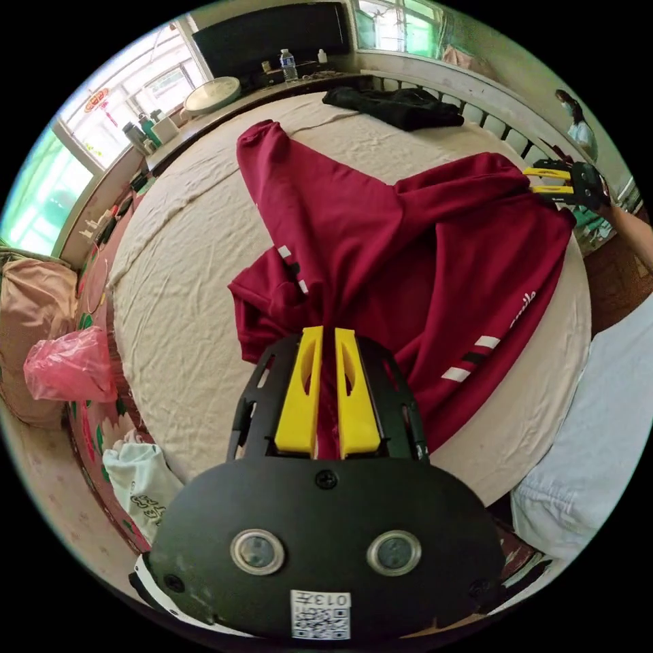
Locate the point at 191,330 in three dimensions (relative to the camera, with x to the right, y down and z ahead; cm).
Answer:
(-19.8, -0.1, 23.4)

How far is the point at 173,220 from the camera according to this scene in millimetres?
295

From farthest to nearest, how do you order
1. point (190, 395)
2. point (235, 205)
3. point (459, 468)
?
point (235, 205), point (190, 395), point (459, 468)

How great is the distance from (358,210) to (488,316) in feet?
0.68

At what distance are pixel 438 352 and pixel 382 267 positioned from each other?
0.11 metres

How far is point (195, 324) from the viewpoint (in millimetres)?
235

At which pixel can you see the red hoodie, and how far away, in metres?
(408, 252), 0.212 metres

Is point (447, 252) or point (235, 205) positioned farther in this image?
point (235, 205)

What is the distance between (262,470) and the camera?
46 mm

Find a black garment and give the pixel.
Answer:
[398,105]

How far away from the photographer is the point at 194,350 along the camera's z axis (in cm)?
22.8

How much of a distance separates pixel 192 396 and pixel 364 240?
30.1 centimetres

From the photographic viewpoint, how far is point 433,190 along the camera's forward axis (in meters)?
0.19

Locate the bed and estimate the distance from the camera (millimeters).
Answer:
(190, 258), 261 millimeters

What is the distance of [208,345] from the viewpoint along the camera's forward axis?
0.23 m

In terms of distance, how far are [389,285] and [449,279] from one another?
70 mm

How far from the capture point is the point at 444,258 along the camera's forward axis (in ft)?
0.61

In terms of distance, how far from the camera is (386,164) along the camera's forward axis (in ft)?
0.86

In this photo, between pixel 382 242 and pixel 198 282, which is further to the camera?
pixel 198 282

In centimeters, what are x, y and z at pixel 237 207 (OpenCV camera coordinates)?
(-16.0, -21.7, 27.2)

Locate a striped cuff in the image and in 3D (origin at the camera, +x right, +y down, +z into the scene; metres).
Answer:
(470, 358), at (0.157, 0.030, 0.176)
